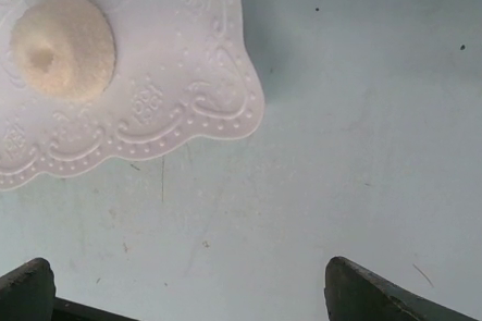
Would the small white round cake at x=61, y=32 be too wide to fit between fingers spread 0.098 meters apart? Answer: nope
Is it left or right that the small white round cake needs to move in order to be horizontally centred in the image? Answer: right
